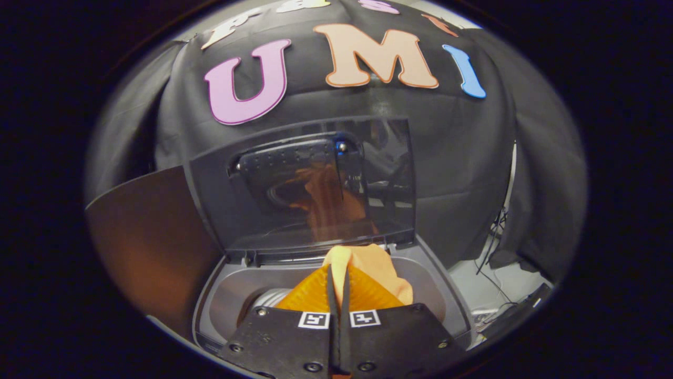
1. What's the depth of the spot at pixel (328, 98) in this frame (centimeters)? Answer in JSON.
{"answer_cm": 36.6}
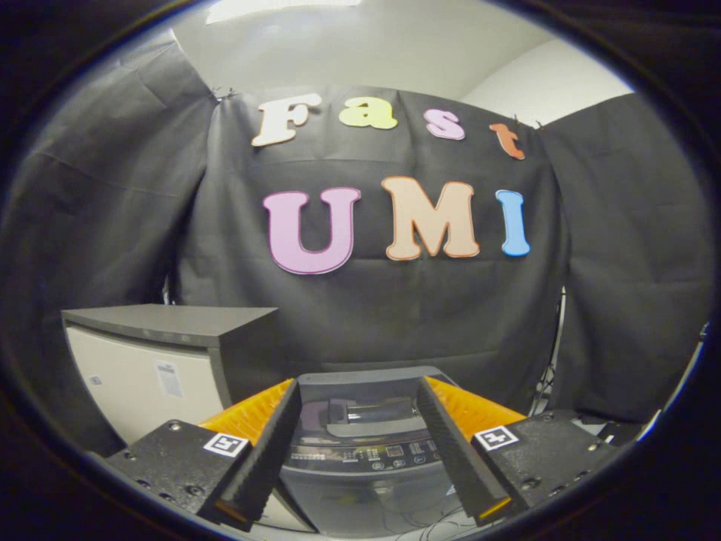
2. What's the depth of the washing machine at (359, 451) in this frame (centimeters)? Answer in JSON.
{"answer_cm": 28.1}
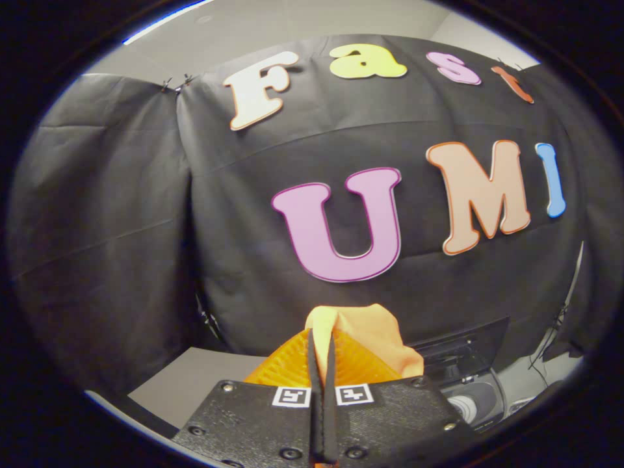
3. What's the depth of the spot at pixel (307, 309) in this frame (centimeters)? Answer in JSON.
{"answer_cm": 55.3}
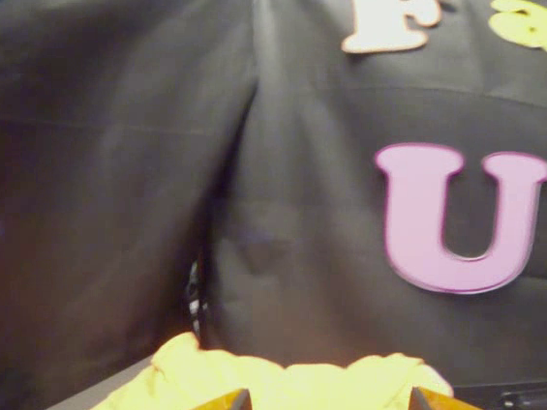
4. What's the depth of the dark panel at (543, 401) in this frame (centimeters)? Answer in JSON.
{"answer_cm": 23.0}
